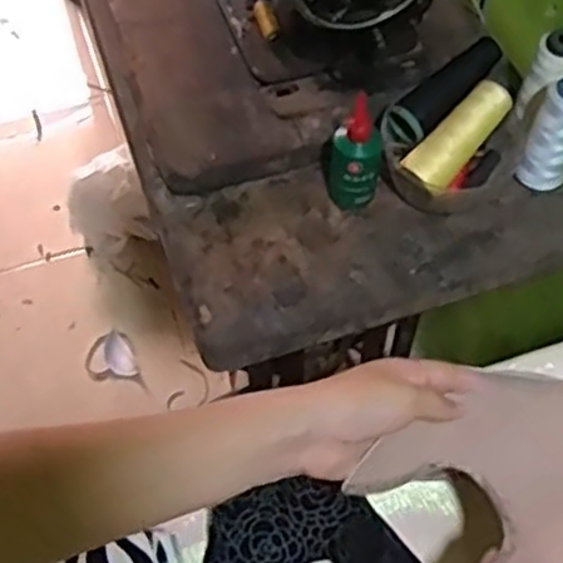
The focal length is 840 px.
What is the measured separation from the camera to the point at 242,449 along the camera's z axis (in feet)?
1.49

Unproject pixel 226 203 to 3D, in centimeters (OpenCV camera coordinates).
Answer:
(-5.0, -7.1, 75.9)

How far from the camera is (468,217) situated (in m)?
0.74

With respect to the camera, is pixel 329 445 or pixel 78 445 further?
pixel 329 445

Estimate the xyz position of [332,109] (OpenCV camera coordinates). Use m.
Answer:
(0.049, -0.162, 0.788)

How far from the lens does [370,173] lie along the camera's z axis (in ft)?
2.35

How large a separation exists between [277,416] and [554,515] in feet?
0.59

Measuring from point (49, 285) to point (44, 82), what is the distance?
26.32 inches

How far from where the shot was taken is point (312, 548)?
56.1 centimetres

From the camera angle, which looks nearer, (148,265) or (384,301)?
(384,301)

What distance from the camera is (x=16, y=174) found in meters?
1.71

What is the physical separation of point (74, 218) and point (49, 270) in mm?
113

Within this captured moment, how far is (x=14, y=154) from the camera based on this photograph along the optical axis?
1731 mm

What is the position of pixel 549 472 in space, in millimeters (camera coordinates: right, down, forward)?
(163, 116, 510)

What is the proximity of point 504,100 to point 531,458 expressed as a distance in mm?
338

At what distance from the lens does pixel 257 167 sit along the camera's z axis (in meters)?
0.76

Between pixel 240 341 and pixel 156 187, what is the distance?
17.7cm

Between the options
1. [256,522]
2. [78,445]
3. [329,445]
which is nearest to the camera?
[78,445]

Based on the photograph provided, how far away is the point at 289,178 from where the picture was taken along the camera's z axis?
76.4 centimetres

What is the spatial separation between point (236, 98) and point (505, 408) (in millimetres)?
411

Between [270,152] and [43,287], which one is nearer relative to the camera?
[270,152]

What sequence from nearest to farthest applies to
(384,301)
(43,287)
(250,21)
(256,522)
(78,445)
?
(78,445) < (256,522) < (384,301) < (250,21) < (43,287)

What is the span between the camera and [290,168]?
0.77m
